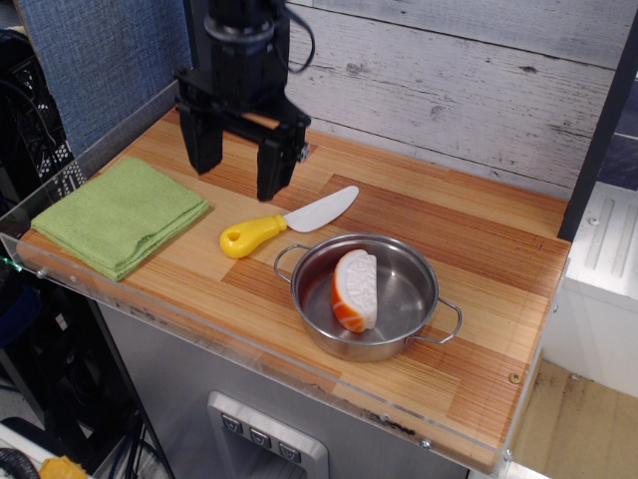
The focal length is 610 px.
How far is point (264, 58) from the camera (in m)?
0.364
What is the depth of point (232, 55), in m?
0.352
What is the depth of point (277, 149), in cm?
37.1
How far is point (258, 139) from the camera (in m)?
0.387
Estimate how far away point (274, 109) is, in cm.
37.1
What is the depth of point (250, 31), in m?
0.340
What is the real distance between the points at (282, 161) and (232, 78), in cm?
5.8
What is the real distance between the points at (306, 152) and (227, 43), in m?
0.082
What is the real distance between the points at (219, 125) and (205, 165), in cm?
4.0
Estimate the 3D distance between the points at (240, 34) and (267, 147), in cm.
6.8
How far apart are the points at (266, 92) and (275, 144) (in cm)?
3.7
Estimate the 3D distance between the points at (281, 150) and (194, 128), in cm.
6.6
